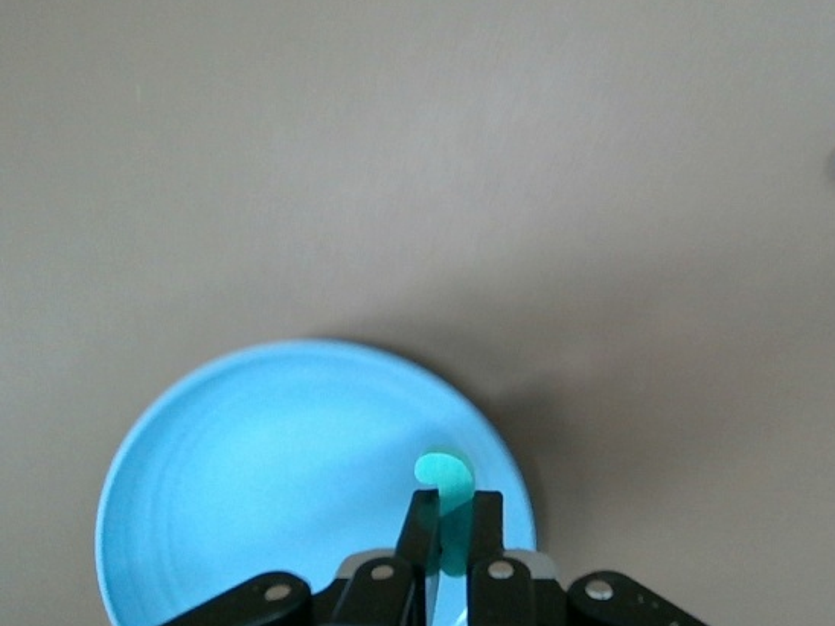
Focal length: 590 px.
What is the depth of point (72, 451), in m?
0.279
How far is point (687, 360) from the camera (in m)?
0.282
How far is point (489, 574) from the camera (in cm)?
11.6
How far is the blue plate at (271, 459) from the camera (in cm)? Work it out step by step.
Actual size ≈ 17.8 cm
Edges: (97, 515), (490, 425)
Size in the image = sqrt((490 - 97)^2 + (515 - 425)^2) = 403 px
Depth = focal length * actual size / size in the image = 590 * 17.8 / 403 = 26.1 cm
